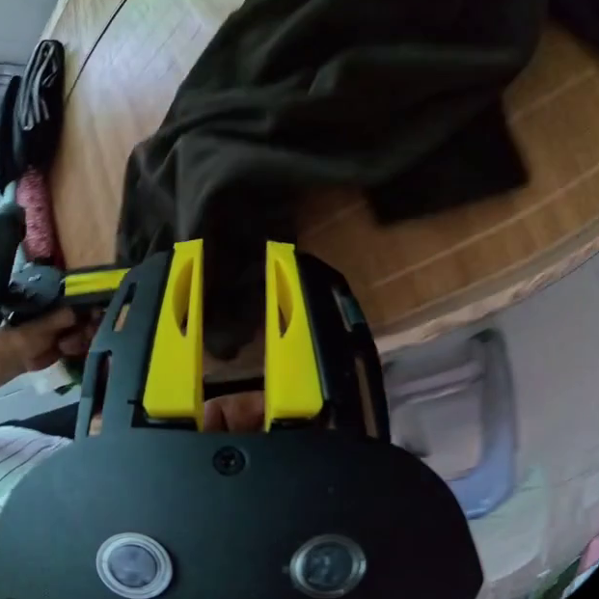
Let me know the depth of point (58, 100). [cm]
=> 46.2
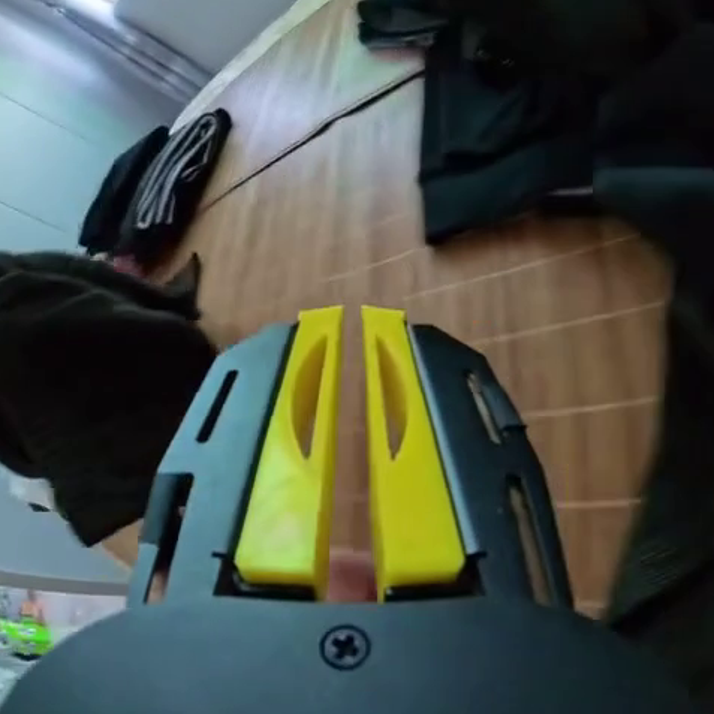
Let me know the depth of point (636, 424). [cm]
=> 27.1
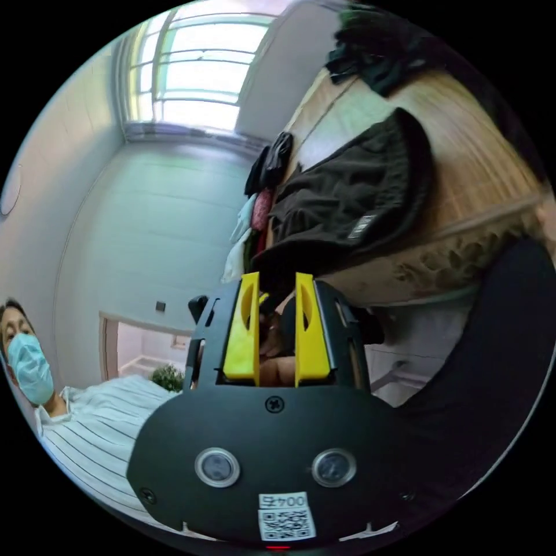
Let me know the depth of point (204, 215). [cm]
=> 219.3
